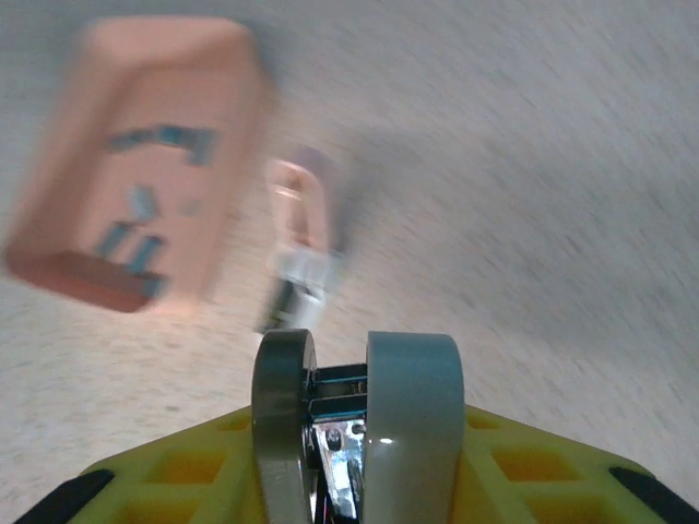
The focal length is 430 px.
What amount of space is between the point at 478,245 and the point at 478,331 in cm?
4.5

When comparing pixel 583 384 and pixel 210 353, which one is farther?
pixel 210 353

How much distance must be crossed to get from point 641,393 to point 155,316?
268mm

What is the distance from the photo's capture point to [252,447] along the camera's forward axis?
0.072 meters

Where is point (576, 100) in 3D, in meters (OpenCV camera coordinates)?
(0.121, -0.089, 0.229)

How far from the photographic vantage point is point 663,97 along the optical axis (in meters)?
0.217

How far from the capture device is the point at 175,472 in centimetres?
7.1

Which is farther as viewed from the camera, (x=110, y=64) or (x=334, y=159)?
(x=110, y=64)

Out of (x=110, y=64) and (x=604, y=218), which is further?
(x=110, y=64)

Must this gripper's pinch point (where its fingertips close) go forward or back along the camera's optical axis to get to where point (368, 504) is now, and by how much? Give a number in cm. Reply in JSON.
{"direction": "back", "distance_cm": 2.2}

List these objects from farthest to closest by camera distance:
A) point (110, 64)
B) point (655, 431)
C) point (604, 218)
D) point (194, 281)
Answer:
point (110, 64) > point (194, 281) > point (604, 218) > point (655, 431)

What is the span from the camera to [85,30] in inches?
13.81

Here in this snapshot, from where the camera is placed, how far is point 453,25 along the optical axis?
259mm

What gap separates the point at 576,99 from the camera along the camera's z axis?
0.229m

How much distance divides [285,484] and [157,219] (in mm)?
252

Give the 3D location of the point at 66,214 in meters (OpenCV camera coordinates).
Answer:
(-0.195, -0.036, 0.289)

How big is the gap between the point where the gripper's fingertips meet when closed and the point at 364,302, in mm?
143

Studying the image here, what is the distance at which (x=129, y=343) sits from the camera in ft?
0.886

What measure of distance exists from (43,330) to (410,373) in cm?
31.4

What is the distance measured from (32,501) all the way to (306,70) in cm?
32.3

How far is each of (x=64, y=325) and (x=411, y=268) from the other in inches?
9.32

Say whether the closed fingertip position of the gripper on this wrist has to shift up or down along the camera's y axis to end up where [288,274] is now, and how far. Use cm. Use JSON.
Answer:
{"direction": "up", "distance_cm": 3.0}

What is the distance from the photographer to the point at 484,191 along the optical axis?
9.09 inches

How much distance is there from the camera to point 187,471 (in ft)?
0.236

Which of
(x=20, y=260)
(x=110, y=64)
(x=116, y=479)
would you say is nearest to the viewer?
(x=116, y=479)

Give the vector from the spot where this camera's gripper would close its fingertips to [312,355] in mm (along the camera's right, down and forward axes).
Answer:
(-9, -17, -6)

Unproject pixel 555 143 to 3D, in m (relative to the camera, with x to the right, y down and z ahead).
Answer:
(0.109, -0.066, 0.226)
